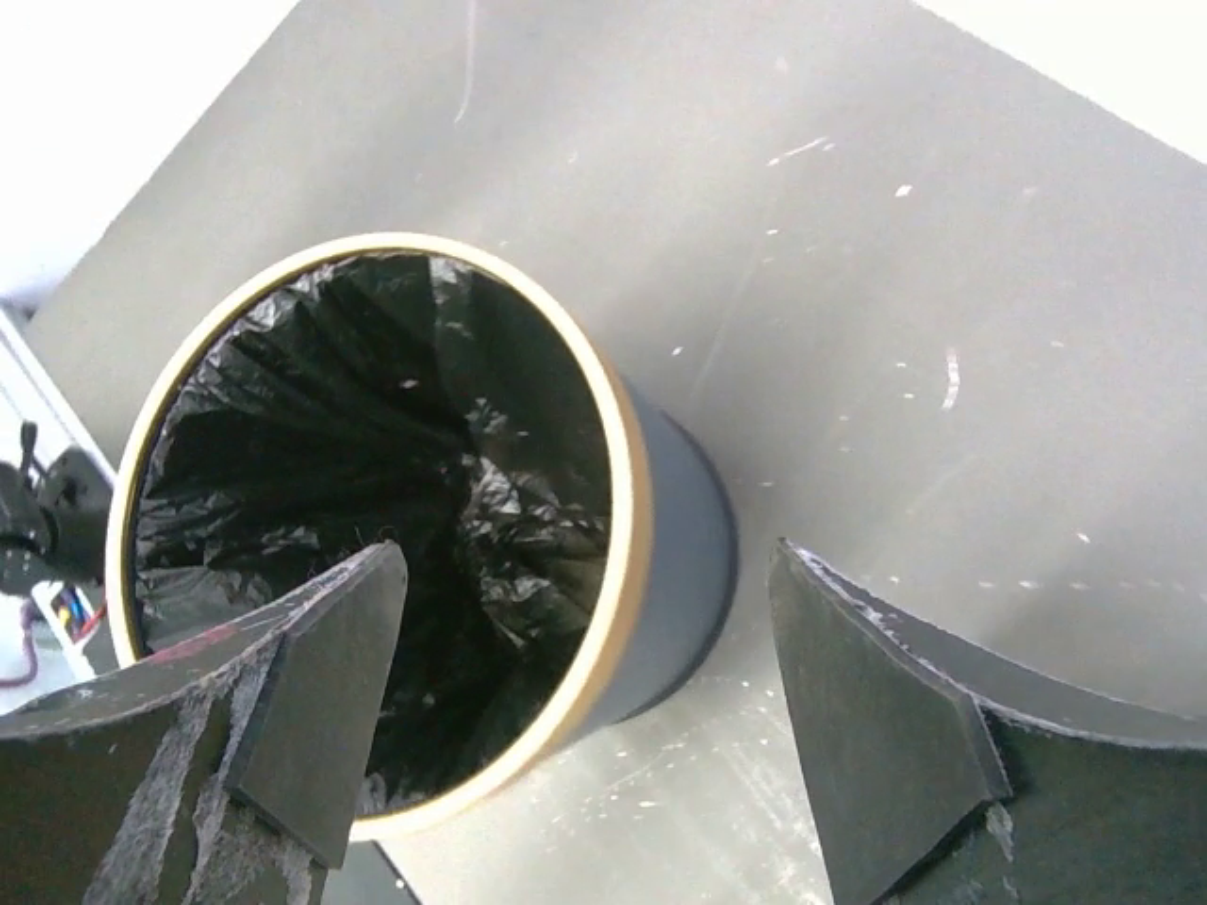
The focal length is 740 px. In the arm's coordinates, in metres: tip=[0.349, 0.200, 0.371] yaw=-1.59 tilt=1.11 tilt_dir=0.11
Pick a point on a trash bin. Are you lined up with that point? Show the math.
Trash bin: pixel (391, 387)
Where the gripper would land if lowered straight down: (729, 605)
Gap right in the image ≈ -0.161 m
Gap up in the image ≈ 0.110 m
Image right, in the arm's axes = (cos(yaw), sin(yaw)) = (cos(-1.59), sin(-1.59)) = (-0.019, -1.000)
Image up, in the arm's axes = (-sin(yaw), cos(yaw)) = (1.000, -0.019)
Move = gap right · image right + gap up · image up = -0.161 · (-0.019, -1.000) + 0.110 · (1.000, -0.019) = (0.113, 0.159) m
New position = tip + move = (0.349, 0.200) + (0.113, 0.159) = (0.462, 0.359) m
Distance to move = √(0.113² + 0.159²) = 0.195 m
Lined up (within 0.02 m)? 0.195 ≥ 0.02, so no
